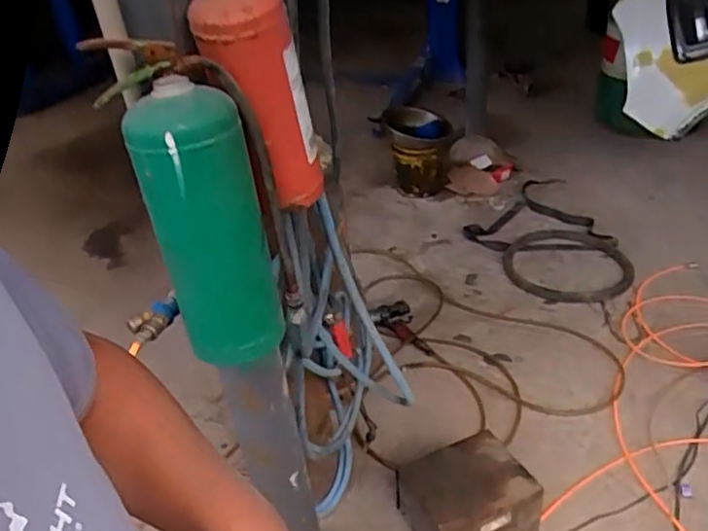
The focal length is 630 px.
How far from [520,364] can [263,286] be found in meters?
1.603

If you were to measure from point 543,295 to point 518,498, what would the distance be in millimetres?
988

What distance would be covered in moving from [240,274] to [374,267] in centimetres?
199.5

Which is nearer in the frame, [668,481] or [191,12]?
[191,12]

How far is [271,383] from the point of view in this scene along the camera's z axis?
109.7 centimetres

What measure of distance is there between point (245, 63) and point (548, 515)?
148.5 cm

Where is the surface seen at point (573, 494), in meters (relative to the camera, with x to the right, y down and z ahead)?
(0.614, 0.641, 1.770)

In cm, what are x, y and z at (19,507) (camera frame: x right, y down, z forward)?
(-12.7, 9.2, 24.0)

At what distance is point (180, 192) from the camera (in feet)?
2.284

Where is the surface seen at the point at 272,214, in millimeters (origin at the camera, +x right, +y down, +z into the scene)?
(-104, -66, 813)

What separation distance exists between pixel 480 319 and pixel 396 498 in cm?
83.5

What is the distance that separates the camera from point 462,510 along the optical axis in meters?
1.532

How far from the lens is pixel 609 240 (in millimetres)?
2617

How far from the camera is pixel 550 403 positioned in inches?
79.80

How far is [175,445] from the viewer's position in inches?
17.03

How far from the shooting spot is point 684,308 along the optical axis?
7.316 ft

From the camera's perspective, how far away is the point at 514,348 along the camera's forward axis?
7.384ft

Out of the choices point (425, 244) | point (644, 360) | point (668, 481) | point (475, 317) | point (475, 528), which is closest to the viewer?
point (475, 528)

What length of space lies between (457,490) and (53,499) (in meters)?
1.448

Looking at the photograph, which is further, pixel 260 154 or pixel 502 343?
pixel 502 343

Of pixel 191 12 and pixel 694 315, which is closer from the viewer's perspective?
pixel 191 12

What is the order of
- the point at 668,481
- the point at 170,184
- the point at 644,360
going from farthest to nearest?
the point at 644,360, the point at 668,481, the point at 170,184

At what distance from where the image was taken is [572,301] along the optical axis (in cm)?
238.6
